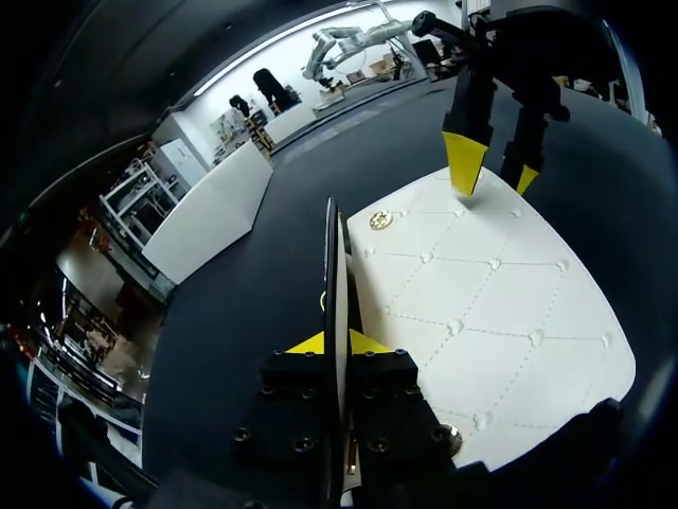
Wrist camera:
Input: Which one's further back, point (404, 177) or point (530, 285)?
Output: Point (404, 177)
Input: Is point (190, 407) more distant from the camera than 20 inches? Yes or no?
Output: No
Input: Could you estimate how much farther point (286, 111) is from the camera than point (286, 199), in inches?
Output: About 33.8 inches
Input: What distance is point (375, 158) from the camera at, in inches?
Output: About 15.6 inches
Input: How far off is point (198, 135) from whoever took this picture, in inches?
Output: About 174.9 inches
